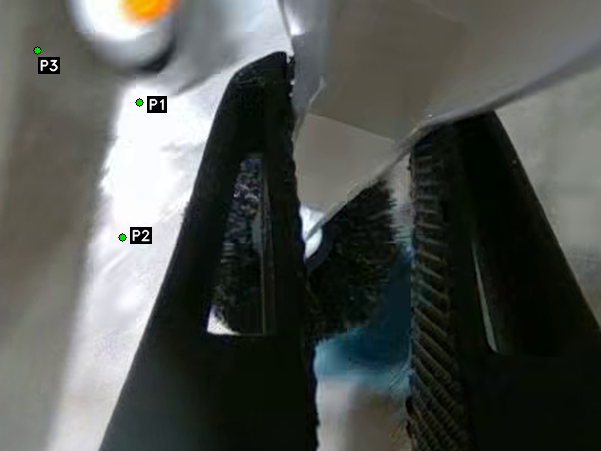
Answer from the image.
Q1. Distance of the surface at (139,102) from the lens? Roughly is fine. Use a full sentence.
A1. The camera is separated from the surface at (139,102) by 71 centimeters.

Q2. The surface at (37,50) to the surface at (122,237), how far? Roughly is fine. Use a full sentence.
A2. Between the surface at (37,50) and the surface at (122,237), the distance is 17 centimeters.

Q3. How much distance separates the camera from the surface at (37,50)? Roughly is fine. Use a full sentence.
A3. In this image, the depth of the surface at (37,50) is roughly 71 centimeters.

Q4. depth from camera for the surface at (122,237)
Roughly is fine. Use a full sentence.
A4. The range from the camera to the surface at (122,237) is 71 centimeters.

